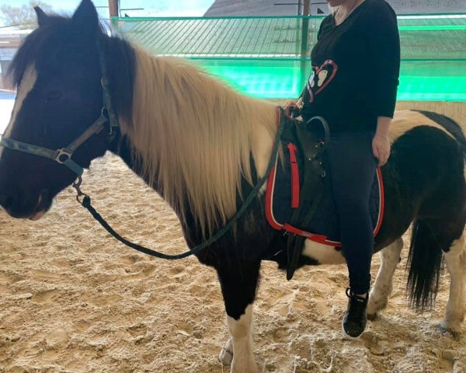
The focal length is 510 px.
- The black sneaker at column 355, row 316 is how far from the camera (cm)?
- Around 213.2 centimeters
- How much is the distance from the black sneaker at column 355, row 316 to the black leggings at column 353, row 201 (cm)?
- Around 52.8 centimeters
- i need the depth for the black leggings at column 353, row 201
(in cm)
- Around 193.1 centimeters
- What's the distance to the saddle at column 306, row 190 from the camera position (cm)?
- Around 195.3 centimeters
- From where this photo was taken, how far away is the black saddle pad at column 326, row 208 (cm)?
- Around 199.2 centimeters
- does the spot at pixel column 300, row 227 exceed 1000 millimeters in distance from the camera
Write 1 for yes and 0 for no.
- 1
